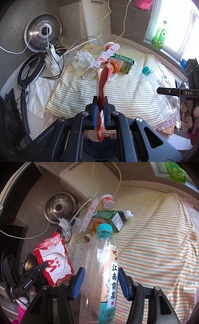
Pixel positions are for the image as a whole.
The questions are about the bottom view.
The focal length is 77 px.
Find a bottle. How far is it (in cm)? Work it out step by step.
Position in the image: (99, 268)
Opposite edges: (84, 273), (118, 275)
Size in the image = √((118 - 84)² + (275 - 273)²) = 34 px
Actual size ≈ 4.6 cm
Distance = focal length · actual size / size in the image = 77 · 4.6 / 34 = 10.4 cm
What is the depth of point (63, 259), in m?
0.240
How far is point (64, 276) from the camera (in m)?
0.236
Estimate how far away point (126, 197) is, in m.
0.296
